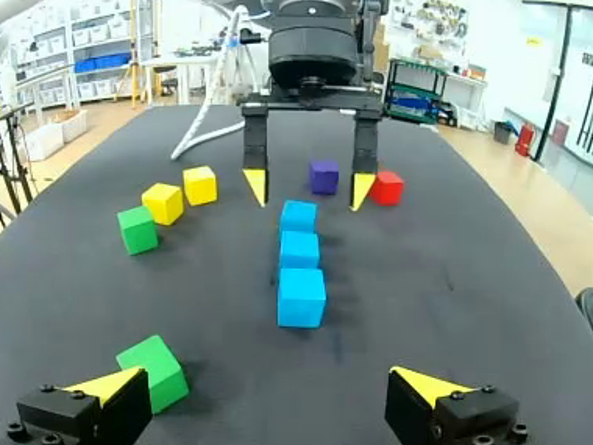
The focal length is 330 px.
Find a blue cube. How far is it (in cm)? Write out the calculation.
Position in the image: (303, 284)
Opposite edges: (301, 269), (301, 327)
Apparent size = 327 - 269 = 58 px
True size: about 4.1 cm
Distance = focal length * true size / apparent size = 330 * 4.1 / 58 = 23.3 cm
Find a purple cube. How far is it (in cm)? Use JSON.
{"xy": [323, 170], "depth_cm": 37.0}
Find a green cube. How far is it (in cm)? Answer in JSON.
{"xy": [167, 384], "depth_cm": 16.4}
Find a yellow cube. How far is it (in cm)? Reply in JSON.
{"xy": [164, 199], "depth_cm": 30.3}
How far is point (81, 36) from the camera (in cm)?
322.5
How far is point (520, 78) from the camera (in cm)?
344.9
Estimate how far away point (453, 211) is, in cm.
38.3
